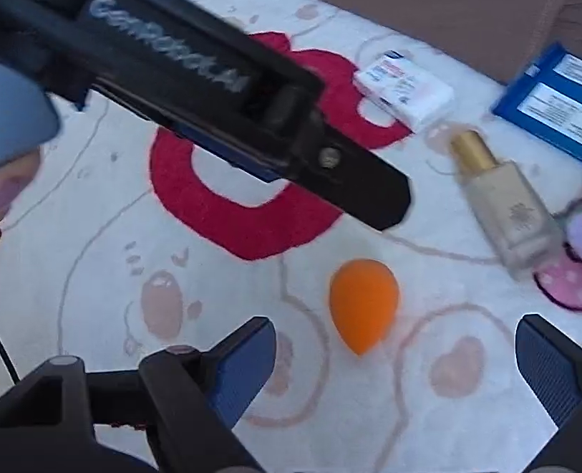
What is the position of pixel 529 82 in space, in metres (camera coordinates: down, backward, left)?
(-0.115, -0.357, -0.175)

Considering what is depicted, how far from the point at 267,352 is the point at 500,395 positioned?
17.6cm

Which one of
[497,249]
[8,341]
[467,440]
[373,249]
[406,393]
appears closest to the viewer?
[467,440]

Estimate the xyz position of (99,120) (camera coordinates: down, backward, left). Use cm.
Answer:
(-11.8, -53.0, 20.6)

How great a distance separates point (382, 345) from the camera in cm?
29.2

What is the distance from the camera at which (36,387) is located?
84mm

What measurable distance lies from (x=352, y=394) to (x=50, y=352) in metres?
0.219

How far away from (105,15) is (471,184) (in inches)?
10.50

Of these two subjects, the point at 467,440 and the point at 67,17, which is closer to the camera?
the point at 67,17

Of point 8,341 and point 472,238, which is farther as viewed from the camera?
point 8,341

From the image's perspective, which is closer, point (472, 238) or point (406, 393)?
point (406, 393)

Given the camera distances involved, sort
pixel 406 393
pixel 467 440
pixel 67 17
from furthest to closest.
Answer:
1. pixel 406 393
2. pixel 467 440
3. pixel 67 17

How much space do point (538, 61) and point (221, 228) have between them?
27.1 centimetres

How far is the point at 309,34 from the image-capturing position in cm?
50.2

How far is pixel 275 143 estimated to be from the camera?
0.375 feet

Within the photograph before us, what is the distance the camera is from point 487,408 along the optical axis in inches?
9.79

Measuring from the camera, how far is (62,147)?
0.517 meters

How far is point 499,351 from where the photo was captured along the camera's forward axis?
26.6cm

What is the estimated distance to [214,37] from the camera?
102mm

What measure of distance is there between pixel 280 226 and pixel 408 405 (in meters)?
0.157

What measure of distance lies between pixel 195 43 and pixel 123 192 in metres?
0.359

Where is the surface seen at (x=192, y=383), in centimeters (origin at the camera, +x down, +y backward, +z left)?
(2.5, -8.7, 1.7)

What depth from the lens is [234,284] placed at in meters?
0.349
